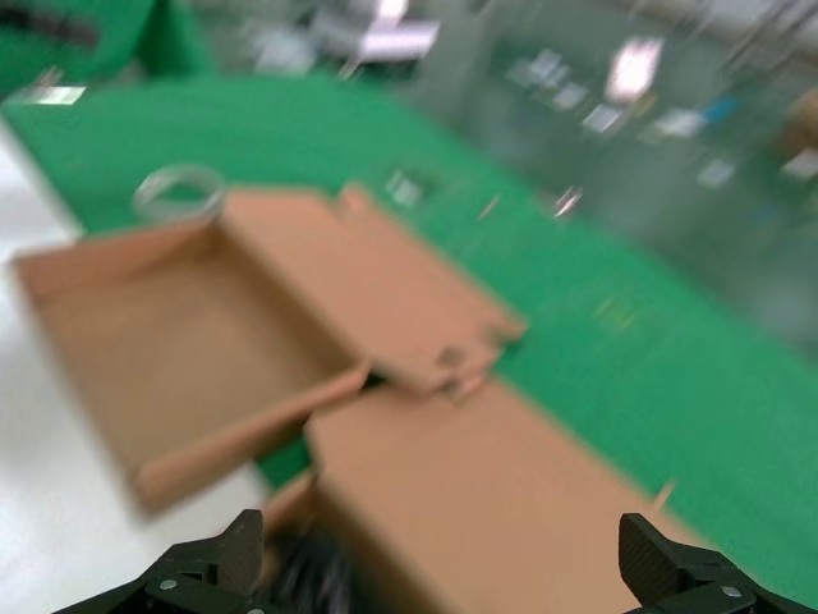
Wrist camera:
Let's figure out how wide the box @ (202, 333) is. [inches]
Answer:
15.1 in
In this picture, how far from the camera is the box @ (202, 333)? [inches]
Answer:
17.7 in
